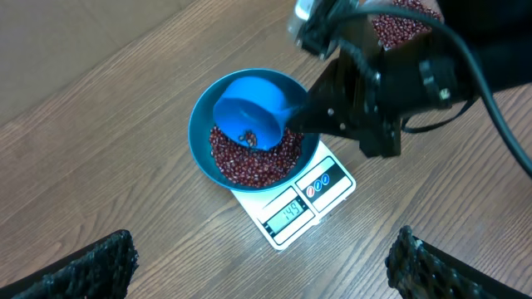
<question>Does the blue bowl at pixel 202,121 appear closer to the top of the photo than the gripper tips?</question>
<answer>Yes.</answer>
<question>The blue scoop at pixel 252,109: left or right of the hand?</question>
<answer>Left.</answer>
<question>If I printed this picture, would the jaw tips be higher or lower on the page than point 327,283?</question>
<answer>Higher.</answer>
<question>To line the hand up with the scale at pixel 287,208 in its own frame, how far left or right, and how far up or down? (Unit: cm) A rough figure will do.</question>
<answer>Right 3 cm and down 17 cm.</answer>
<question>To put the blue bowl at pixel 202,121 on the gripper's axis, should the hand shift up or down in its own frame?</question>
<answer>Down.</answer>
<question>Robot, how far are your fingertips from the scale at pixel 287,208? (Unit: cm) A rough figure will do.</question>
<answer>30 cm.</answer>
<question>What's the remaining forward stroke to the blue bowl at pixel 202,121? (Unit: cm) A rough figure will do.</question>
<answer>28 cm.</answer>
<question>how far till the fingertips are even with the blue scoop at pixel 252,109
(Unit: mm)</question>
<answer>215 mm.</answer>
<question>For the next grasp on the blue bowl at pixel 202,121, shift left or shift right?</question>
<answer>Left.</answer>
